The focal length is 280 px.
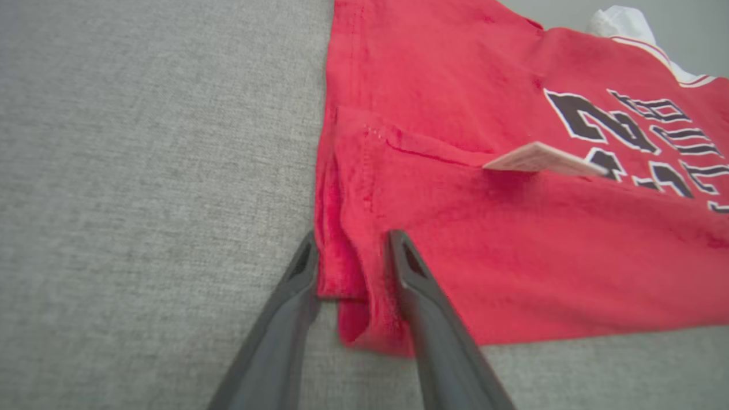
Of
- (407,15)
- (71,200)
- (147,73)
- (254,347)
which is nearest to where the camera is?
(254,347)

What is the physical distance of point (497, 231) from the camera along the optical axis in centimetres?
11.6

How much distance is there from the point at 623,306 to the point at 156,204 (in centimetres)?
18.5

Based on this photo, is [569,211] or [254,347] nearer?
[254,347]

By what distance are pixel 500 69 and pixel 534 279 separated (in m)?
0.136

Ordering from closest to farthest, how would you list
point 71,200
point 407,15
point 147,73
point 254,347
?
point 254,347, point 71,200, point 147,73, point 407,15

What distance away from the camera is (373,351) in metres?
0.087

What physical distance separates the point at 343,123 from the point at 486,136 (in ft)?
0.237

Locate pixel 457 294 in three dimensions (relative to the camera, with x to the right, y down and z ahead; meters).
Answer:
(0.034, 0.032, 0.100)

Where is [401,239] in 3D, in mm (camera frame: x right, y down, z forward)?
(13, 12, 96)

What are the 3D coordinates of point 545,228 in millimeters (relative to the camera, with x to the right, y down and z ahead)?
(79, 10, 122)

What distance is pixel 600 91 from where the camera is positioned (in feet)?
0.686

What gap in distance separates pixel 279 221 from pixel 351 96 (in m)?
0.070

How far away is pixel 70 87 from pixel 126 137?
36mm

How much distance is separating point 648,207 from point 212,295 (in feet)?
0.644

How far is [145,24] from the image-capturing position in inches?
5.23

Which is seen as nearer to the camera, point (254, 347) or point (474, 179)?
point (254, 347)

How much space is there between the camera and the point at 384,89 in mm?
146

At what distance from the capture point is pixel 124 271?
0.259 ft

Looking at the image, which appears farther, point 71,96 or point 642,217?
point 642,217

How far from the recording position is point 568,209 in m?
0.129

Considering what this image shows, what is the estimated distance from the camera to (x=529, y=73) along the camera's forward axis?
18.2 centimetres

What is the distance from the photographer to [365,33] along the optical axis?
164mm
